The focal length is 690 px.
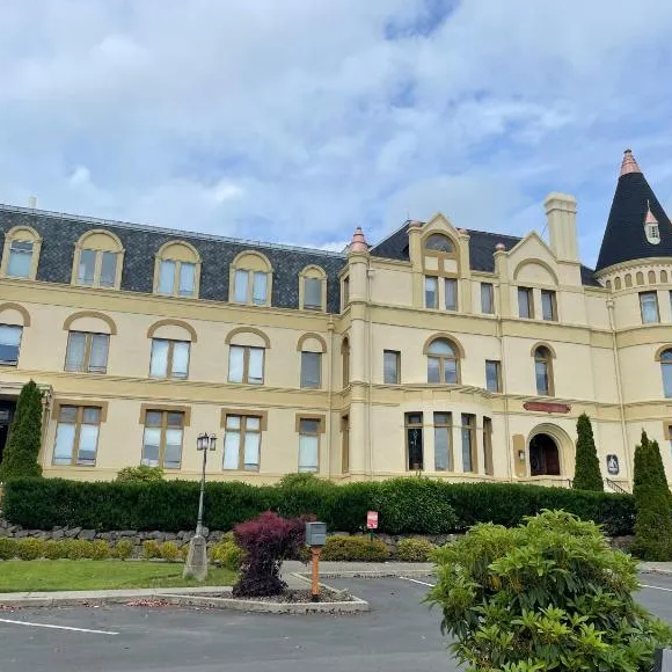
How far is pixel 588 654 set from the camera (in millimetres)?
4772

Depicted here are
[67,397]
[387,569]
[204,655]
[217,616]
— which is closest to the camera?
[204,655]

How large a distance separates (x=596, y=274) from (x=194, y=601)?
1171 inches

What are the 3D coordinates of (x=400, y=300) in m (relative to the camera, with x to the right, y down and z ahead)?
(3.00, -1.65, 32.17)

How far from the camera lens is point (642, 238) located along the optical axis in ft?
117

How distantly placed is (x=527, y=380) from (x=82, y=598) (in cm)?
2401

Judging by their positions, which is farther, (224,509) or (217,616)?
(224,509)

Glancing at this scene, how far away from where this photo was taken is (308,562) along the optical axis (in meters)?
20.5

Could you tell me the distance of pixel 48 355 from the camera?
28.9 metres

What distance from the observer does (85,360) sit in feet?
96.8

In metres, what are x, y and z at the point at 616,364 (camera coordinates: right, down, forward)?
(14.11, 1.42, 34.59)

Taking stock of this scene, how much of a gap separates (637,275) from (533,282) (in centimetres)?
545

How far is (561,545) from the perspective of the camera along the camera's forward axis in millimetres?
5313

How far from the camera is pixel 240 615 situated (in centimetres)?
1286

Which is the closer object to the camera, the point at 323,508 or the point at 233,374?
the point at 323,508

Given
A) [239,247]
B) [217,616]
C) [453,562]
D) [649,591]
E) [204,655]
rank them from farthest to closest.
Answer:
1. [239,247]
2. [649,591]
3. [217,616]
4. [204,655]
5. [453,562]

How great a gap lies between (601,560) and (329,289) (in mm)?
29319

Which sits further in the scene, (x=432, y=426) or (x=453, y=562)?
(x=432, y=426)

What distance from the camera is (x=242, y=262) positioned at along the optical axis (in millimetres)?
33074

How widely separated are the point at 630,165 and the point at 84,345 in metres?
30.8

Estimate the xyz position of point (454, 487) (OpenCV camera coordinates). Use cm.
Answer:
(443, 564, 2576)

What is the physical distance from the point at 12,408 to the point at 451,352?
19.3 meters

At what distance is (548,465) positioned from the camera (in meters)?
33.6
